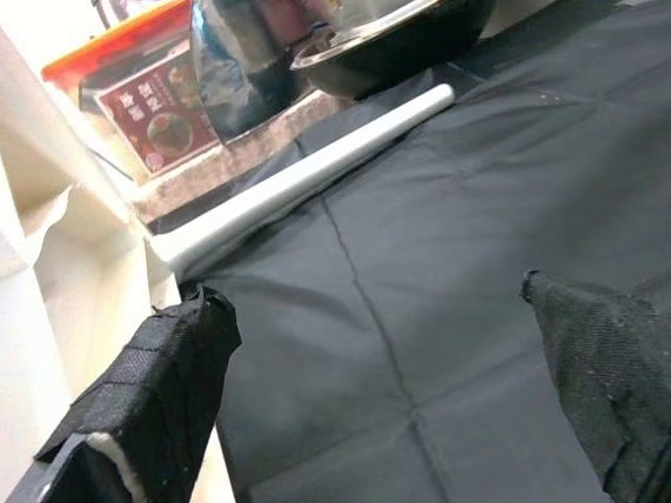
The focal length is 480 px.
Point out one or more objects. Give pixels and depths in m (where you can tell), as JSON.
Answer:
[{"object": "red box", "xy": [149, 105], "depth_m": 0.979}, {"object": "metal pot", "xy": [398, 47]}]

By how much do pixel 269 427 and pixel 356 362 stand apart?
6.4 cm

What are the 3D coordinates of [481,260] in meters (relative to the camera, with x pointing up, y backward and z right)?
(-0.006, -0.319, 0.098)

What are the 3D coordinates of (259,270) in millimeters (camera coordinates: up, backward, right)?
(-18, -454, -72)

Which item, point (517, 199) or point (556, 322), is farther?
point (517, 199)

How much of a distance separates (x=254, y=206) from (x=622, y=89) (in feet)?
1.189

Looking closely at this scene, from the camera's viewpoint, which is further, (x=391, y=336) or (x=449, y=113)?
(x=449, y=113)

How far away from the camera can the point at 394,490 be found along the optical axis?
216 millimetres

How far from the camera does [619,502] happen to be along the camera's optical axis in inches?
2.84

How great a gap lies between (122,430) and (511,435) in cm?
19.3

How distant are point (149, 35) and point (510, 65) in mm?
702

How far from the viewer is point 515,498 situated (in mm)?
189

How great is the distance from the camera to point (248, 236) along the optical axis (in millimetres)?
522

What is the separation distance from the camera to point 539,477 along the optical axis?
0.627 feet

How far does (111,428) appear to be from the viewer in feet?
0.204

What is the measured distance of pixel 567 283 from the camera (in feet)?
0.304

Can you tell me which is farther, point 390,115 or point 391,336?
point 390,115

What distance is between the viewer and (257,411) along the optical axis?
0.980ft
